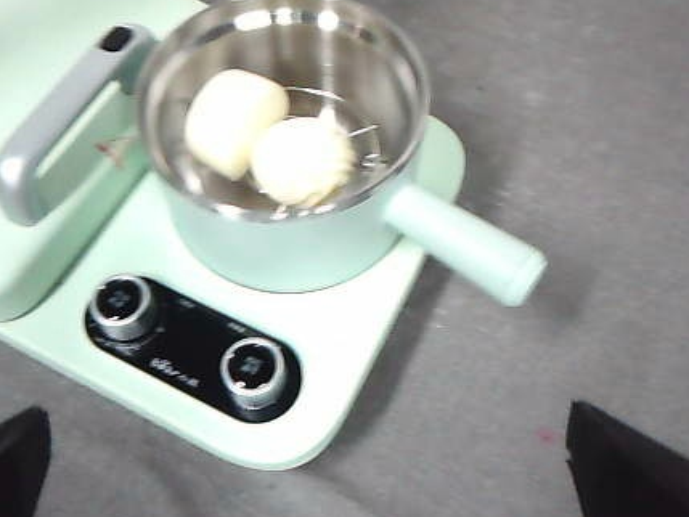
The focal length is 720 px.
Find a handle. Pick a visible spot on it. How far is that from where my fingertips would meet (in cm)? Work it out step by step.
Where the fingertips would meet: at (314, 428), depth ≈ 12.3 cm
Handle: at (122, 48), depth ≈ 43.1 cm
Forward = object depth - fingertip depth = 43.1 - 12.3 = 30.8 cm
Right of the fingertips ≈ -11.1 cm
Down from the fingertips ≈ -15.2 cm
Straight-line distance = √(forward² + right² + down²) = √(30.8² + (-11.1)² + (-15.2)²) = 36.1 cm
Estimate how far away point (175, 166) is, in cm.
37.9
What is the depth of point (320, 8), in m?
0.402
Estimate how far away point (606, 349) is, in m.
0.456
